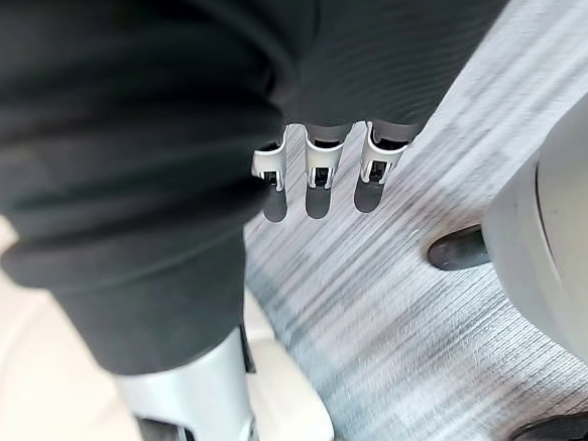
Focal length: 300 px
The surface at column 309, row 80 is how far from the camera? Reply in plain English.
Roughly 67 mm.

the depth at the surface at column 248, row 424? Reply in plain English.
Its depth is about 74 mm.

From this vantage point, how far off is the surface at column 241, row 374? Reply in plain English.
Looks like 71 mm.

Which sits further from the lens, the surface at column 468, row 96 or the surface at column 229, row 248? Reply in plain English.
the surface at column 468, row 96

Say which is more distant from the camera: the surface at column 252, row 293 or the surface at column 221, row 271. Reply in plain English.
My answer is the surface at column 252, row 293.

